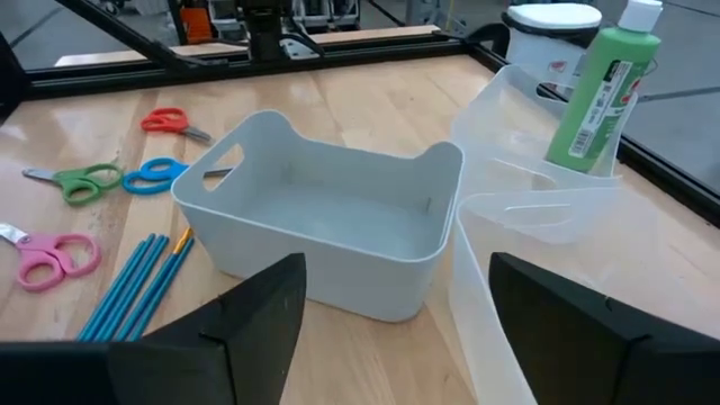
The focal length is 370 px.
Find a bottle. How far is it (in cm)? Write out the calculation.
Pixel: (623, 48)
Endpoints: (585, 70), (630, 95)
Apparent size = sqrt((630 - 585)**2 + (95 - 70)**2) = 51 px
Actual size ~ 4.6 cm
Depth = focal length * actual size / apparent size = 370 * 4.6 / 51 = 33.4 cm
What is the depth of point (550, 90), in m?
0.477
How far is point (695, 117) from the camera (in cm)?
222.9
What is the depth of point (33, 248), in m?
0.304
